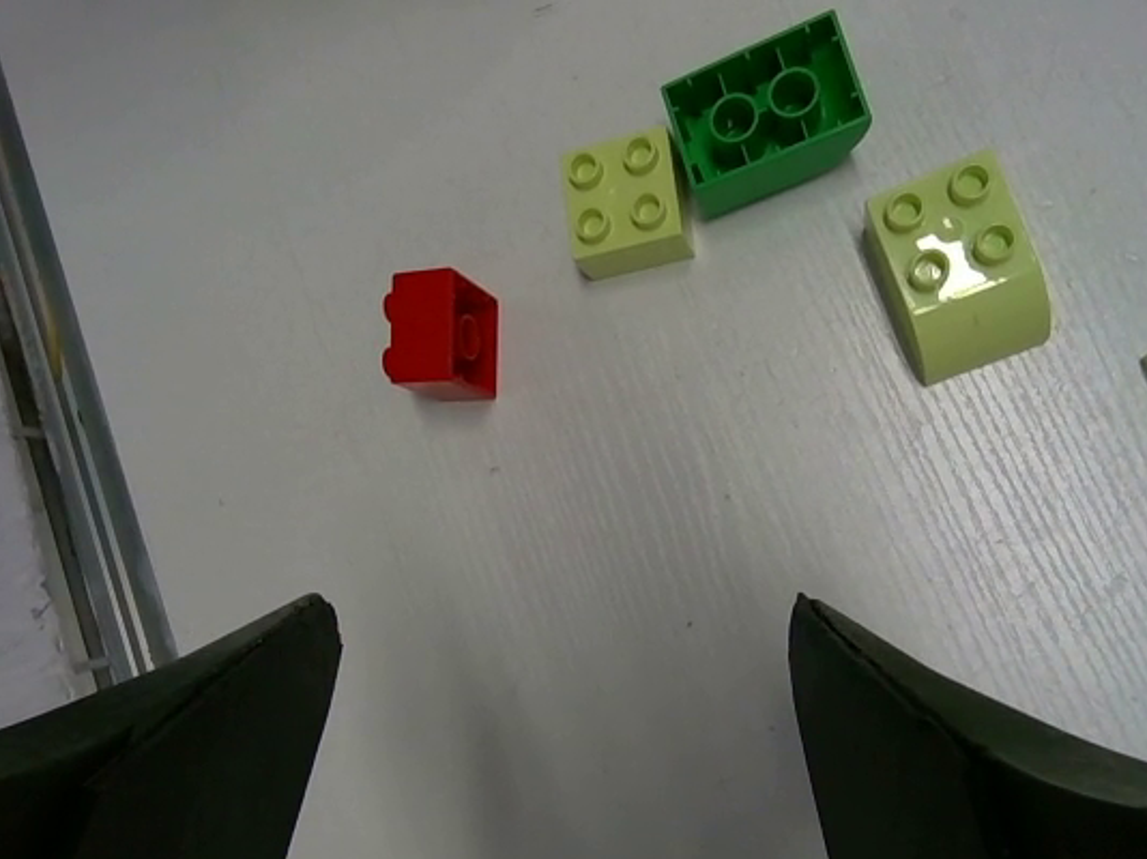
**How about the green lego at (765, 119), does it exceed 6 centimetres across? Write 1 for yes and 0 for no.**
0

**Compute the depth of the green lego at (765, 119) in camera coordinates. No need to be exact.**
22 centimetres.

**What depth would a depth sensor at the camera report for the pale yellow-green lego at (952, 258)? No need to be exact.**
20 centimetres.

